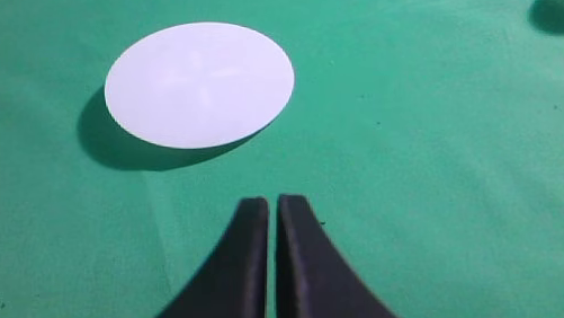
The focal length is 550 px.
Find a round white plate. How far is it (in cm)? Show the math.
Position in the image: (195, 86)
Endpoints: (105, 85), (293, 85)
Span in the image = 293 − 105 = 188 px
True span ≈ 11.9 cm
Distance from the camera = focal length × true span / span in the image = 550 × 11.9 / 188 = 34.8 cm
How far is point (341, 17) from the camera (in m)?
0.393
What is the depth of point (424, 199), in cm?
26.7
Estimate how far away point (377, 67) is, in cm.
34.5
